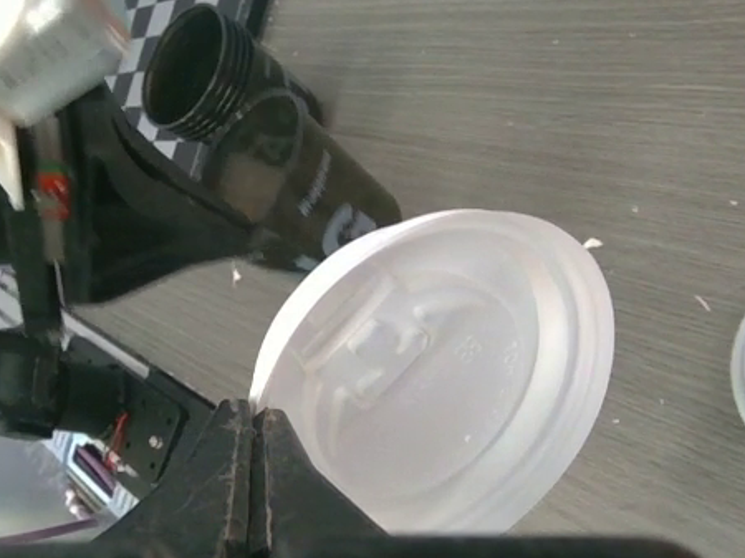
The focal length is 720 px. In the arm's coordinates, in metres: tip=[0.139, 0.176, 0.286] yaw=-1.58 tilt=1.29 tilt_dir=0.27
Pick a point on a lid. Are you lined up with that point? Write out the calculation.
Lid: pixel (434, 358)
Spot straight below the gripper: (655, 496)
Offset right in the picture ≈ 0.022 m (measured in the arm's xy plane; from this camera angle, the point appears left of the landing spot)
Offset up in the picture ≈ 0.017 m
Picture right, in the arm's axes = (cos(yaw), sin(yaw)) = (cos(-1.58), sin(-1.58)) = (-0.009, -1.000)
Picture up, in the arm's axes = (-sin(yaw), cos(yaw)) = (1.000, -0.009)
Move = offset right * picture right + offset up * picture up = 0.022 * (-0.009, -1.000) + 0.017 * (1.000, -0.009) = (0.017, -0.022) m
Goal = tip + move = (0.139, 0.176) + (0.017, -0.022) = (0.156, 0.154) m
Distance to move = sqrt(0.017^2 + (-0.022)^2) = 0.028 m
Lined up (within 0.02 m)? 0.028 >= 0.02, so no
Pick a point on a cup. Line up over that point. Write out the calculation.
Cup: pixel (211, 75)
Spot straight below the gripper: (655, 496)
Offset right in the picture ≈ -0.214 m
Offset up in the picture ≈ 0.295 m
Picture right, in the arm's axes = (cos(yaw), sin(yaw)) = (cos(-1.58), sin(-1.58)) = (-0.009, -1.000)
Picture up, in the arm's axes = (-sin(yaw), cos(yaw)) = (1.000, -0.009)
Move = offset right * picture right + offset up * picture up = -0.214 * (-0.009, -1.000) + 0.295 * (1.000, -0.009) = (0.297, 0.211) m
Goal = tip + move = (0.139, 0.176) + (0.297, 0.211) = (0.436, 0.387) m
Distance to move = sqrt(0.297^2 + 0.211^2) = 0.364 m
Lined up before moving (within 0.02 m)? 0.364 >= 0.02, so no
